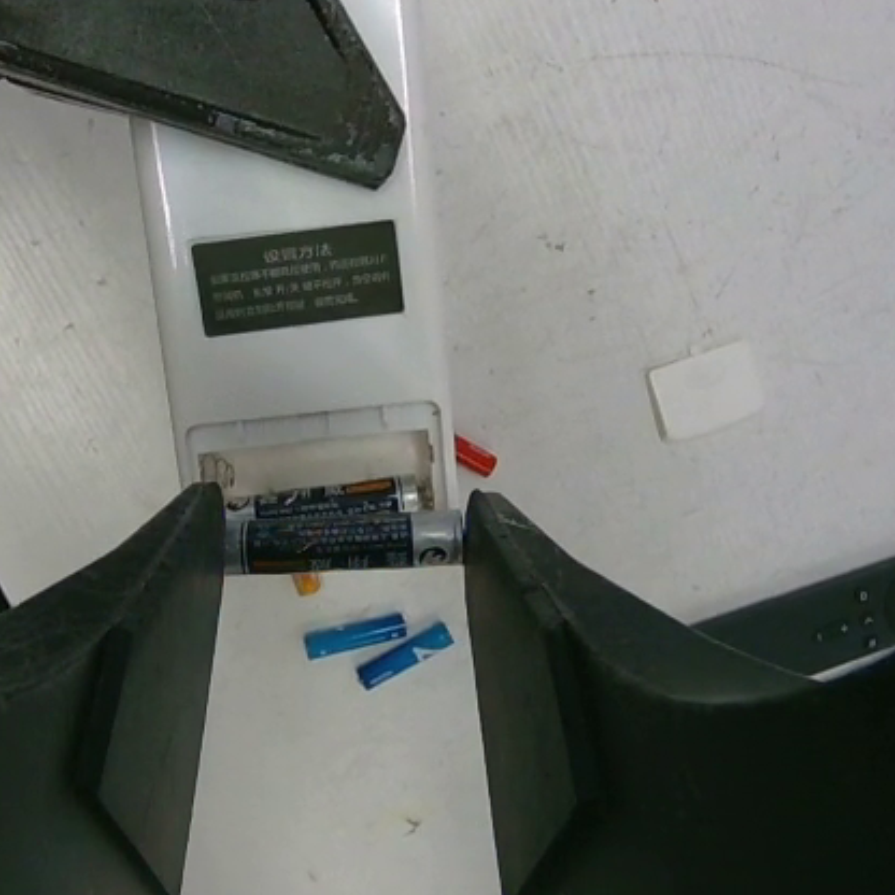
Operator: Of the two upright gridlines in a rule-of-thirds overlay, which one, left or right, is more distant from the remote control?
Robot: left
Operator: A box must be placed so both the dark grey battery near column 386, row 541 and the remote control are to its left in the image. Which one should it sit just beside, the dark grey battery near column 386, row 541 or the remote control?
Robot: the remote control
